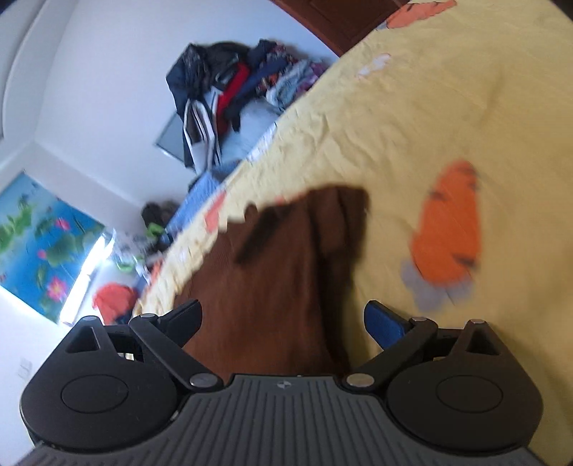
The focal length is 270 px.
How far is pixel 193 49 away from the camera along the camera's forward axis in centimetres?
159.0

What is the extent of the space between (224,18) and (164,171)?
1.638m

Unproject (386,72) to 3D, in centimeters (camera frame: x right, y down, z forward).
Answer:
(12.9, -21.1, 26.9)

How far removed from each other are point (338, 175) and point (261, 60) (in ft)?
6.046

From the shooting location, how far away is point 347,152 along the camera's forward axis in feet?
0.846

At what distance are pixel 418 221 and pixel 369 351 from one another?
8.4 cm

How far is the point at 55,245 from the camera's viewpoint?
1.865 m

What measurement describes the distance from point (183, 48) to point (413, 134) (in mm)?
2325

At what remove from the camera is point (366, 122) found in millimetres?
256

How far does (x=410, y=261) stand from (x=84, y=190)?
328.6cm

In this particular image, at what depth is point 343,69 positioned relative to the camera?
386 millimetres

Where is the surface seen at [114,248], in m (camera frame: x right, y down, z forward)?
(-1.643, 0.078, 2.206)

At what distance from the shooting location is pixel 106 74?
5.653ft

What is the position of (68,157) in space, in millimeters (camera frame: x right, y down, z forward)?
(-2544, -987, 2267)

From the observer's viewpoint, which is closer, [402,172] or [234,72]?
[402,172]

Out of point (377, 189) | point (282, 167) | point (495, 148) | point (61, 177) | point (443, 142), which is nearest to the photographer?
point (495, 148)

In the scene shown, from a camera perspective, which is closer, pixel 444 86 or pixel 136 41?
pixel 444 86

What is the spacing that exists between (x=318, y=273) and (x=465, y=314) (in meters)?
0.106

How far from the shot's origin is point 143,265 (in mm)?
945

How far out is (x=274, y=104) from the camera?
170.9 cm

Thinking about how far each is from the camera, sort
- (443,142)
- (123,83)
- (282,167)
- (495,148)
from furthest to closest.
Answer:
1. (123,83)
2. (282,167)
3. (443,142)
4. (495,148)

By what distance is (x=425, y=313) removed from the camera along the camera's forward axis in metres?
0.122

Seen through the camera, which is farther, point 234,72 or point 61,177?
point 61,177
